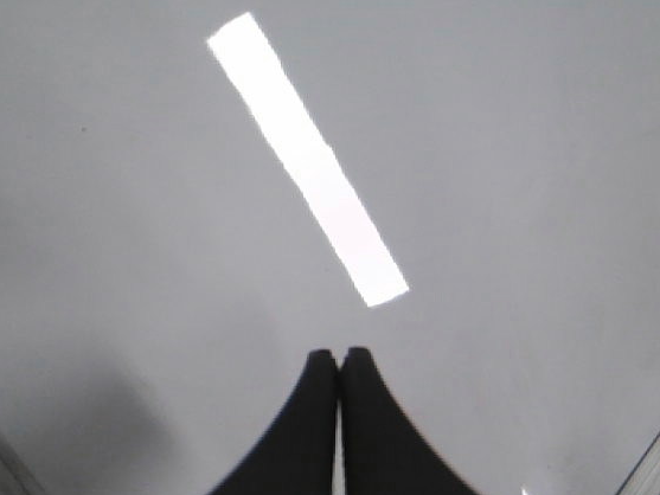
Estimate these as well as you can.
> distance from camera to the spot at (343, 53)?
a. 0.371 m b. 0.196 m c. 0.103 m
b
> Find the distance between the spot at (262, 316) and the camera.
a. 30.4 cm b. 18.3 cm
b
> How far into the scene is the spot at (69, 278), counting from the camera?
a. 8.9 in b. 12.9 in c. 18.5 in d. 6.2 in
d
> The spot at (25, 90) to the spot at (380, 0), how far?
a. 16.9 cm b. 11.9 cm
b
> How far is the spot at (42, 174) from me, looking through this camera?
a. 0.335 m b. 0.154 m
b
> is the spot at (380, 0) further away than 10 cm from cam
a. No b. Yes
b
